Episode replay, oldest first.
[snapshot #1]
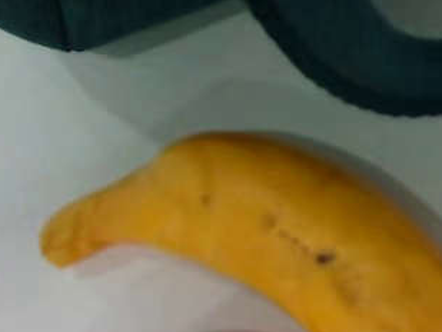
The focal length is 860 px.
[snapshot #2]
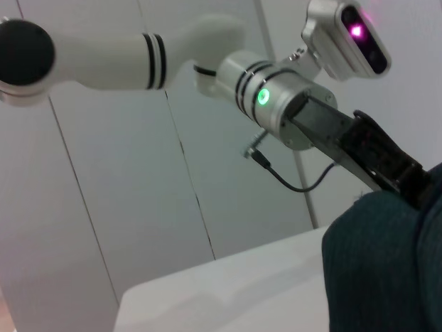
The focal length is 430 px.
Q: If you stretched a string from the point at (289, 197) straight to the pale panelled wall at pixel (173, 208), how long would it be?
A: approximately 41.8 centimeters
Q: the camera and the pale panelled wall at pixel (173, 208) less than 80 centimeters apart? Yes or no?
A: no
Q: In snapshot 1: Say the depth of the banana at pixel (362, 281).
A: approximately 18.2 centimeters
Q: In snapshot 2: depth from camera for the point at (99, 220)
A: approximately 156.4 centimeters
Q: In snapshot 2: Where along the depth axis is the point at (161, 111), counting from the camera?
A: approximately 147.7 centimeters
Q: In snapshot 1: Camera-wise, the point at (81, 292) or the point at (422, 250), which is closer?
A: the point at (422, 250)
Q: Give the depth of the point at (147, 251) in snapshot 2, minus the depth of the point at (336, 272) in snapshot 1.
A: 141.3 centimeters
